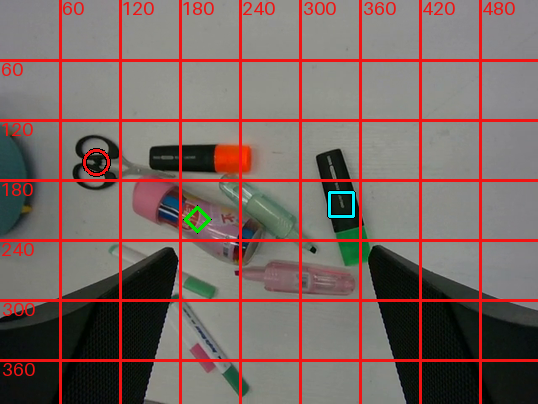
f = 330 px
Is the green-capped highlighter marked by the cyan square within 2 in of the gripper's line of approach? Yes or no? no
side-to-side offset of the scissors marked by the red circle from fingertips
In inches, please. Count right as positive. -7.6
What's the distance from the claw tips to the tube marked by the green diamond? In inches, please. 6.3
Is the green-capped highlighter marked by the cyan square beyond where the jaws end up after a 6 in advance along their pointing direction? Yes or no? no
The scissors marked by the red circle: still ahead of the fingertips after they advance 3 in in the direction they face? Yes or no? yes
